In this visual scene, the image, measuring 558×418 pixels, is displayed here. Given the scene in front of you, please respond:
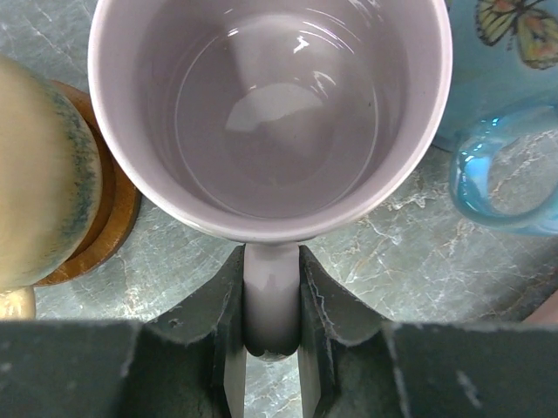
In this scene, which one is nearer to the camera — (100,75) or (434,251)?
(100,75)

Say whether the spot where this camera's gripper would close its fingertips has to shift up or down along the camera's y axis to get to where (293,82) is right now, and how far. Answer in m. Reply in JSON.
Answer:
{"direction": "up", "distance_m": 0.065}

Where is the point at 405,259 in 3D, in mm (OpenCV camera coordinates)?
(72, 28, 213)

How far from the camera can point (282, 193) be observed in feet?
0.46

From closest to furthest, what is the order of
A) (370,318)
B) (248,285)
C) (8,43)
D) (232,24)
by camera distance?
(370,318)
(248,285)
(232,24)
(8,43)

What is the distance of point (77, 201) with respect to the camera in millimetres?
146

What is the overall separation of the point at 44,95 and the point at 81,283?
11.1cm

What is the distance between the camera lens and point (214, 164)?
5.42 inches

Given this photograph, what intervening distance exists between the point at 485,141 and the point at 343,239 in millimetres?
86

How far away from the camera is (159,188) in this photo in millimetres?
96

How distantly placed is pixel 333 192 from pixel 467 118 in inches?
3.31

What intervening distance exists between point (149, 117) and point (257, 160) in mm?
43

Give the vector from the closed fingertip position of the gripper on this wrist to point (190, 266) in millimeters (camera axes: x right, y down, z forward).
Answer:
(-47, 15, 60)

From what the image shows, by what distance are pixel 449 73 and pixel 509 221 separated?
0.07m

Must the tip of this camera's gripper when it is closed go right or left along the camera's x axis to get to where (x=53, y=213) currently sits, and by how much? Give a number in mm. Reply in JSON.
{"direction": "left", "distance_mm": 78}

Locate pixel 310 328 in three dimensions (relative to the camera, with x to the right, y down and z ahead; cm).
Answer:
(0.7, 2.5, 8.0)

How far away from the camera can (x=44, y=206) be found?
129 mm

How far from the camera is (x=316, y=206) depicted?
0.425 feet

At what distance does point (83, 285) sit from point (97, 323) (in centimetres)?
19.9

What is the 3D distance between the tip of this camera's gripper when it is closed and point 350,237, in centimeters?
7.5

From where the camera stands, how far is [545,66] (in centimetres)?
11.0

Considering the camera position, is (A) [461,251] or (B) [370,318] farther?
(A) [461,251]

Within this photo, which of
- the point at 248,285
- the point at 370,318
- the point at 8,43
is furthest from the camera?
the point at 8,43

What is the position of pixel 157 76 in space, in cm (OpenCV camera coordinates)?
(-3.8, -4.2, 11.8)

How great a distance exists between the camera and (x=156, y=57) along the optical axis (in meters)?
0.12

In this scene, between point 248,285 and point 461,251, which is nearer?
point 248,285

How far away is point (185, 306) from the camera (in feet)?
0.28
